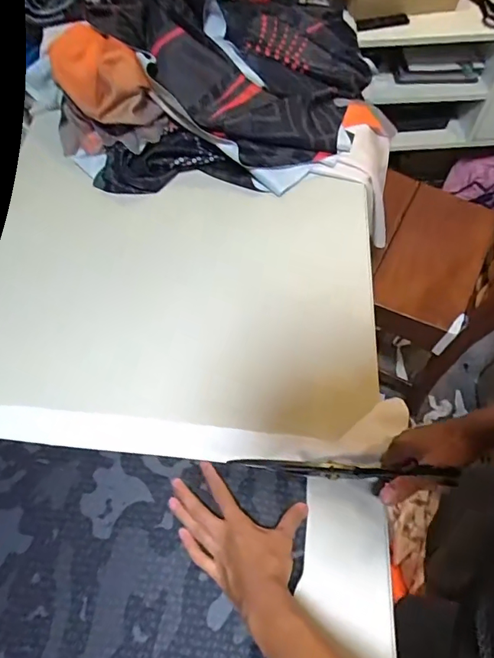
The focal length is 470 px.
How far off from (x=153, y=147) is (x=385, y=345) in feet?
3.170

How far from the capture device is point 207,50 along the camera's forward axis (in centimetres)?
73.6

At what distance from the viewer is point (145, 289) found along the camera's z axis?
2.770 feet

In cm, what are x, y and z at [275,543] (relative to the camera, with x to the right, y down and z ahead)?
(2.8, 21.2, 46.5)

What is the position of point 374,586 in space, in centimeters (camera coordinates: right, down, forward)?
(13.3, 26.7, 48.8)

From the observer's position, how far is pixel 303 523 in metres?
0.522

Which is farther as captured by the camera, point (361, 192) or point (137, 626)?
point (361, 192)

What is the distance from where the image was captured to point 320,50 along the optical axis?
0.801 metres

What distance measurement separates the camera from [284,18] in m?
0.786

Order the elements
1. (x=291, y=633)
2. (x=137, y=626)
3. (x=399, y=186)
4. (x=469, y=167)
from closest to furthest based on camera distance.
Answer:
1. (x=291, y=633)
2. (x=137, y=626)
3. (x=399, y=186)
4. (x=469, y=167)

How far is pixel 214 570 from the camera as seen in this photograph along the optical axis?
1.595ft

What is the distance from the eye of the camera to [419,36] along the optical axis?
1.154m

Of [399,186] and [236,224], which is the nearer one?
[236,224]

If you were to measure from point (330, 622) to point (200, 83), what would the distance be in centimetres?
74.9

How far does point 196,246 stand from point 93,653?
1.963 feet

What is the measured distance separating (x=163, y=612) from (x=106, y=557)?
8.5 cm

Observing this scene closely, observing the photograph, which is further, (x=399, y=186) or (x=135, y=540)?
(x=399, y=186)

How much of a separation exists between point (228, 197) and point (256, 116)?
13.1cm

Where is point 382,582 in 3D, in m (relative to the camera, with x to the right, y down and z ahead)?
(0.141, 0.264, 0.490)

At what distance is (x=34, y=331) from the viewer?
0.795 meters

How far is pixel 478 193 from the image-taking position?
1617 millimetres

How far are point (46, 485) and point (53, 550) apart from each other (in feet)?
0.231

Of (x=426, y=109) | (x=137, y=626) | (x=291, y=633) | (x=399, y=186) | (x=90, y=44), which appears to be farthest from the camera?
(x=426, y=109)
